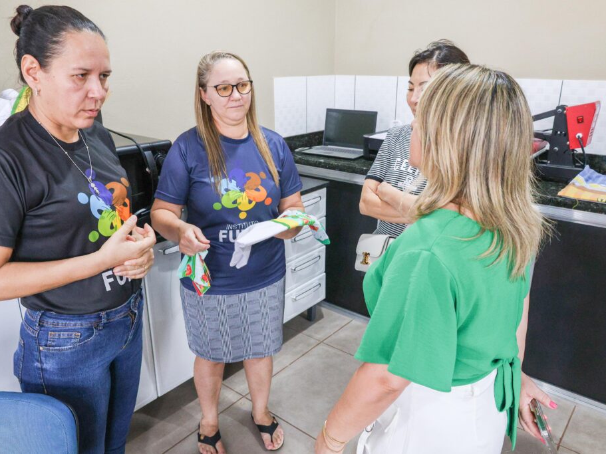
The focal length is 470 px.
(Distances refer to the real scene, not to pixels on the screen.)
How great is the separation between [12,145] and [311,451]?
4.98 ft

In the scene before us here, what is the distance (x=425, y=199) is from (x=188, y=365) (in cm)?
154

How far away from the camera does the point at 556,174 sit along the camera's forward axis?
7.19 ft

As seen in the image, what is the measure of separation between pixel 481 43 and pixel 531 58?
28 cm

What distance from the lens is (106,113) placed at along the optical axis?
2.02 metres

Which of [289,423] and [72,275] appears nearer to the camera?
[72,275]

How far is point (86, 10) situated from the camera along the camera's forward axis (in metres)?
1.87

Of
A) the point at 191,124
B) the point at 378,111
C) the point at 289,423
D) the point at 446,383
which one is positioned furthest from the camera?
the point at 378,111

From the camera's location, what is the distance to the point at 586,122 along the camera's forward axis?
6.99 feet

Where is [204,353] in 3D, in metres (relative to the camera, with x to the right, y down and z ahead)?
(-0.36, 0.46, 1.73)

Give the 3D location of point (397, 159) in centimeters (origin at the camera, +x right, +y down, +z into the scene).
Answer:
(32, -23, 160)

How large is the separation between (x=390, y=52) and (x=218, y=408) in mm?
2259

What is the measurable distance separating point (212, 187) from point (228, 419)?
1.08 meters

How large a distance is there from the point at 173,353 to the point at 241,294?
0.54 m

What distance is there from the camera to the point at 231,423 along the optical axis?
78.8 inches

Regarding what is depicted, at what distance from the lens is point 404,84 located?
289 centimetres

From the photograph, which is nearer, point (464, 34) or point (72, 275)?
point (72, 275)

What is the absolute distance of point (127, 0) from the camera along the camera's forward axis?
78.9 inches

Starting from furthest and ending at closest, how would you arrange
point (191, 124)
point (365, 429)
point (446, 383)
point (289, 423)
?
1. point (191, 124)
2. point (289, 423)
3. point (365, 429)
4. point (446, 383)

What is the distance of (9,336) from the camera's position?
136cm

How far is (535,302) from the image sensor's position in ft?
7.00

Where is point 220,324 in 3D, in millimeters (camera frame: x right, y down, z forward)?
(-293, 347, 1681)

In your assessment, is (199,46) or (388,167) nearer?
(388,167)
